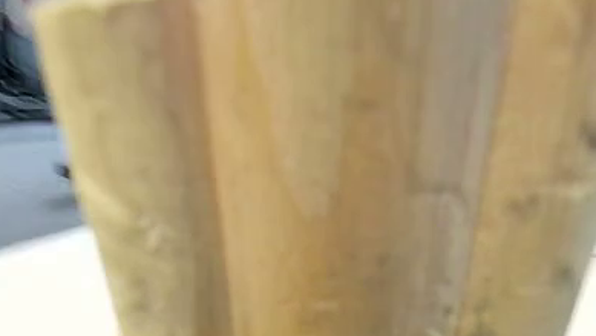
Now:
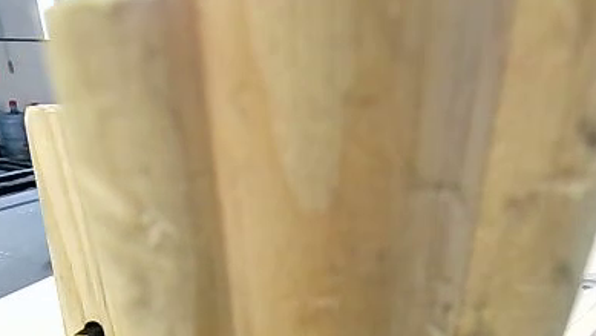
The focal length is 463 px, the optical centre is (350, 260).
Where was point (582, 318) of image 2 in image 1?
out of view
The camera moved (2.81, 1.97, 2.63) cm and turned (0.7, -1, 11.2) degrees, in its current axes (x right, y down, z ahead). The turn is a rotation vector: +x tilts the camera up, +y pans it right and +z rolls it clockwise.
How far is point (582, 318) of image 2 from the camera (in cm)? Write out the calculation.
In image 1: out of view, so can't triangulate
Estimated depth ≈ 25.4 cm
